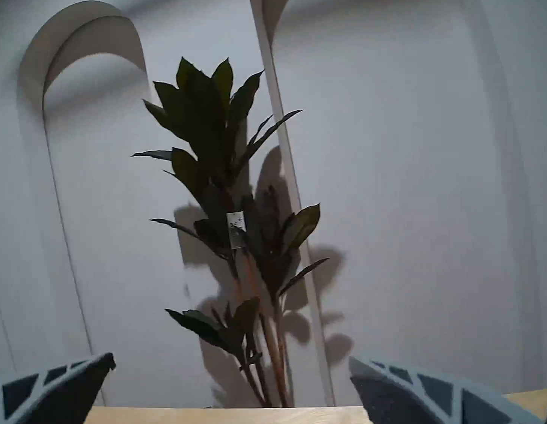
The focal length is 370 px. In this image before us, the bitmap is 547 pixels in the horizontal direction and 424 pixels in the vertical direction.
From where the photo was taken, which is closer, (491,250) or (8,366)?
(491,250)

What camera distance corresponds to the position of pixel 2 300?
1758 millimetres

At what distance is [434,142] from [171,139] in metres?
1.098

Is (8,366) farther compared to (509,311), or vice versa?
(8,366)

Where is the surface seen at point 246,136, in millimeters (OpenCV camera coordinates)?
(-98, -294, 1418)

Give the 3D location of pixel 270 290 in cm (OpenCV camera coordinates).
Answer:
(-0.4, 28.5, 133.0)

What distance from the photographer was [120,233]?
1792mm

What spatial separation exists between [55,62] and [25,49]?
0.204 meters

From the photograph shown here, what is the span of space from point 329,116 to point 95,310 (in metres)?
1.541

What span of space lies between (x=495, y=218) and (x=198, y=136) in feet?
3.733

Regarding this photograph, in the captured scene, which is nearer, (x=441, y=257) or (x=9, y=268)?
(x=441, y=257)

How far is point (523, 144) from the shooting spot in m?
1.205

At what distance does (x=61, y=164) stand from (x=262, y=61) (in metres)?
1.231

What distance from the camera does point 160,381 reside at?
1.759m

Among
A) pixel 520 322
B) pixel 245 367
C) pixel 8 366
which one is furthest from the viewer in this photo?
pixel 8 366

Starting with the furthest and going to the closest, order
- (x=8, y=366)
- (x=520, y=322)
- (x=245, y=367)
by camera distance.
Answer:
(x=8, y=366) > (x=520, y=322) > (x=245, y=367)

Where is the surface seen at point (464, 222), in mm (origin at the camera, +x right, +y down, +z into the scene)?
(738, 33, 1421)

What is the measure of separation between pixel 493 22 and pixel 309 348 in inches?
52.58

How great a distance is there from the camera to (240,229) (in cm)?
126.2

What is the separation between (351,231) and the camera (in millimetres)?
1529

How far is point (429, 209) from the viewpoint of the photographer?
1452 mm

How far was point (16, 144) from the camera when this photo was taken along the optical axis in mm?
1705

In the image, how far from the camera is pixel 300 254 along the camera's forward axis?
1.376 meters
